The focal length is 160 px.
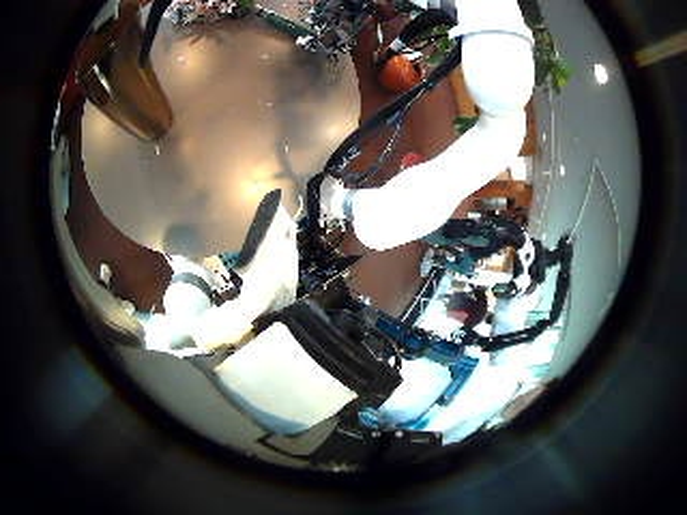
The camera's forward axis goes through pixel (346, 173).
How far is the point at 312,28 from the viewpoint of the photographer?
36.6 cm

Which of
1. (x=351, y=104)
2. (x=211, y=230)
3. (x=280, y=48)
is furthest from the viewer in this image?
(x=351, y=104)

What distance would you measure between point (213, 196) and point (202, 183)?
0.036 metres

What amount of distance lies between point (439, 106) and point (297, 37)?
398.3 centimetres

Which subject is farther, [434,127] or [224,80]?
[434,127]

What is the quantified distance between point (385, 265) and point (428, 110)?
2.853 meters

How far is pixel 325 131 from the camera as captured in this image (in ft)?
1.552

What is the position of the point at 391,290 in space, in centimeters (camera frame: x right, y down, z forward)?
(66.3, 169.7, 199.0)

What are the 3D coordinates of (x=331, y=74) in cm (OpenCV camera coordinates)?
(-4.9, -33.8, 49.4)

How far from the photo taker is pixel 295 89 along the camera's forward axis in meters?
0.411

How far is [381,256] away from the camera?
5.971 feet

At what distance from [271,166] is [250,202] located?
0.328 ft

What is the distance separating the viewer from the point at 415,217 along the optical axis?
253 mm

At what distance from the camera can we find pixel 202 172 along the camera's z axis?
0.886 feet

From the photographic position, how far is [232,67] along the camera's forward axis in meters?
0.300

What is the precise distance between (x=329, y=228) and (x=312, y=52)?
0.586 metres

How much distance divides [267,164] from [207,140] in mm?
149

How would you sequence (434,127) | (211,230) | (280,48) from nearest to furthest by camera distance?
(211,230) < (280,48) < (434,127)

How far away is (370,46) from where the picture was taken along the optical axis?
73.46 inches

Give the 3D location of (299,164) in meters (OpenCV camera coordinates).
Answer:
(-0.123, -0.026, 0.419)

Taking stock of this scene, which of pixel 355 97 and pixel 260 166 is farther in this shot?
pixel 355 97

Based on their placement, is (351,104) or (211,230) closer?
(211,230)

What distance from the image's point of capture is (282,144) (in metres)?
0.390
